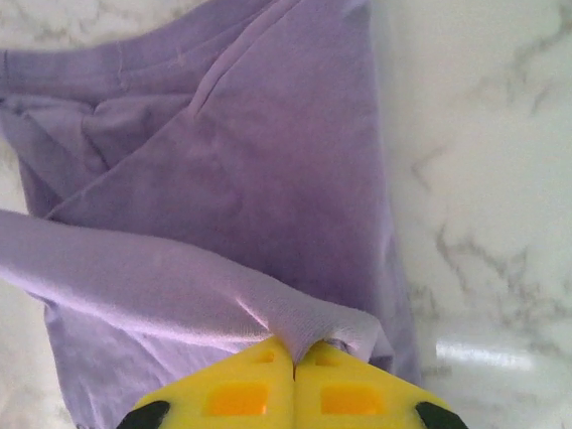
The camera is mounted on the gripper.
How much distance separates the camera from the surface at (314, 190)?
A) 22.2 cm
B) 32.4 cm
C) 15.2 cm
C) 15.2 cm

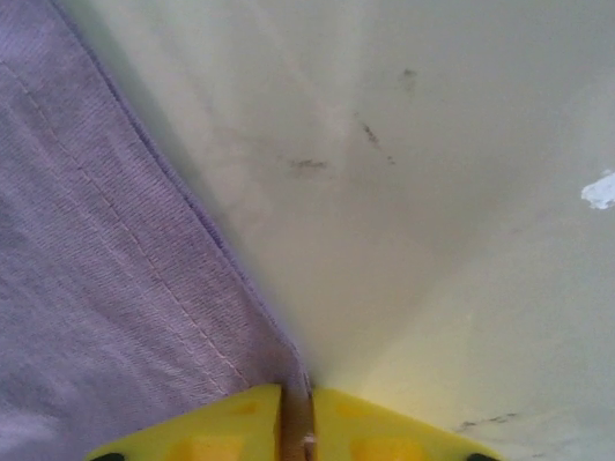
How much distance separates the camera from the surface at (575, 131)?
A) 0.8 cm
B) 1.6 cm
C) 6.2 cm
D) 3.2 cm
C) 6.2 cm

